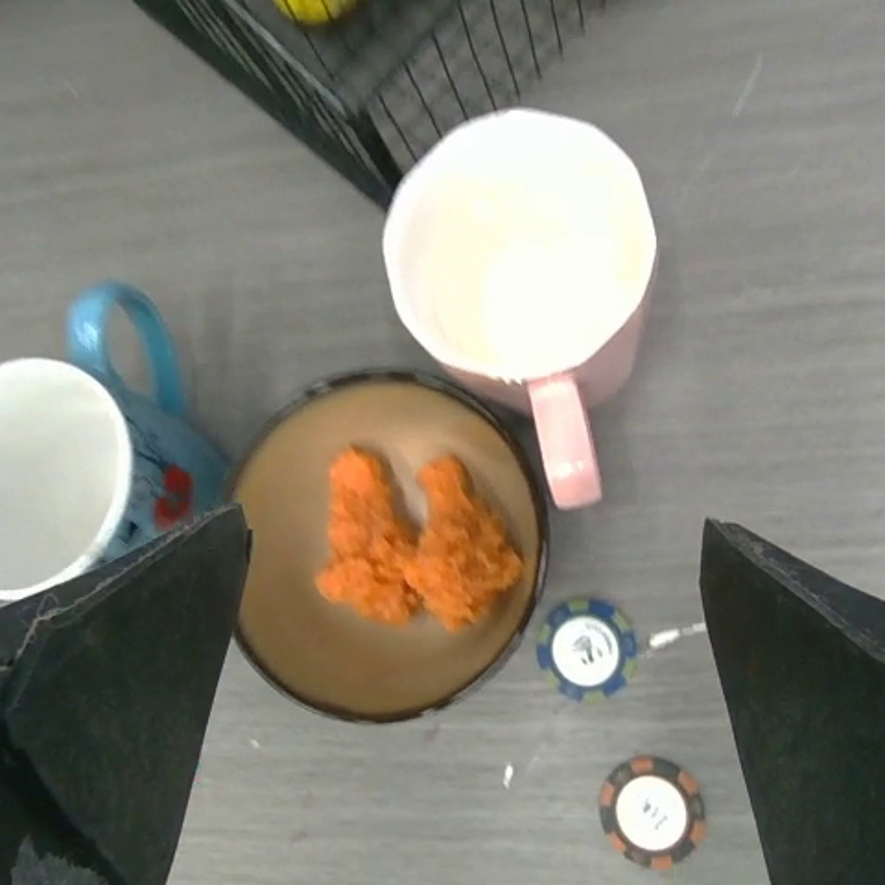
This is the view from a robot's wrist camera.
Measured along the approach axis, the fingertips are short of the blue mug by 10.8 cm.
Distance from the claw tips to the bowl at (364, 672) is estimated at 16.3 cm.
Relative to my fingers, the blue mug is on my left.
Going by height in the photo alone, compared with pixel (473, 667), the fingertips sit higher.
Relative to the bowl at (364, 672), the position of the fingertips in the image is higher.
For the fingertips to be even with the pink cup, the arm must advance 12.6 cm.
